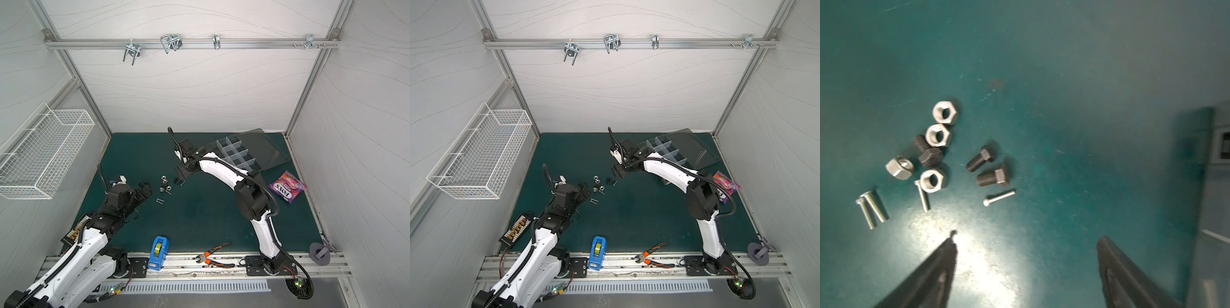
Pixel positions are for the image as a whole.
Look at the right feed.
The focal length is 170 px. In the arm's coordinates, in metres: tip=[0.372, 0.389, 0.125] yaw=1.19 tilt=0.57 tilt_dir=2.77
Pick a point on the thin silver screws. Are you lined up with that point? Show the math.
Thin silver screws: pixel (1000, 197)
Going straight down, the gripper lands at: (1023, 205)
Error right in the image ≈ -0.027 m
Error up in the image ≈ 0.010 m
Image right, in the arm's axes = (cos(yaw), sin(yaw)) = (cos(1.19), sin(1.19)) = (0.372, 0.928)
Image up, in the arm's axes = (-sin(yaw), cos(yaw)) = (-0.928, 0.372)
Move = error right × image right + error up × image up = -0.027 × (0.372, 0.928) + 0.010 × (-0.928, 0.372) = (-0.019, -0.021) m
Target = tip + move = (0.372, 0.389) + (-0.019, -0.021) = (0.353, 0.368) m
Length of the move = √((-0.019)² + (-0.021)²) = 0.028 m
Lined up (within 0.02 m)? 0.028 ≥ 0.02, so no
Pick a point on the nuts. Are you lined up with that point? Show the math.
Nuts: pixel (937, 135)
Going straight down, the gripper lands at: (1023, 205)
Error right in the image ≈ -0.104 m
Error up in the image ≈ 0.079 m
Image right, in the arm's axes = (cos(yaw), sin(yaw)) = (cos(1.19), sin(1.19)) = (0.372, 0.928)
Image up, in the arm's axes = (-sin(yaw), cos(yaw)) = (-0.928, 0.372)
Move = error right × image right + error up × image up = -0.104 × (0.372, 0.928) + 0.079 × (-0.928, 0.372) = (-0.112, -0.067) m
Target = tip + move = (0.372, 0.389) + (-0.112, -0.067) = (0.260, 0.322) m
Length of the move = √((-0.112)² + (-0.067)²) = 0.131 m
Lined up (within 0.02 m)? 0.131 ≥ 0.02, so no
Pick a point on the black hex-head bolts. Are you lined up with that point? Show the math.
Black hex-head bolts: pixel (993, 175)
Going straight down, the gripper lands at: (1023, 205)
Error right in the image ≈ -0.033 m
Error up in the image ≈ 0.034 m
Image right, in the arm's axes = (cos(yaw), sin(yaw)) = (cos(1.19), sin(1.19)) = (0.372, 0.928)
Image up, in the arm's axes = (-sin(yaw), cos(yaw)) = (-0.928, 0.372)
Move = error right × image right + error up × image up = -0.033 × (0.372, 0.928) + 0.034 × (-0.928, 0.372) = (-0.044, -0.018) m
Target = tip + move = (0.372, 0.389) + (-0.044, -0.018) = (0.328, 0.371) m
Length of the move = √((-0.044)² + (-0.018)²) = 0.048 m
Lined up (within 0.02 m)? 0.048 ≥ 0.02, so no
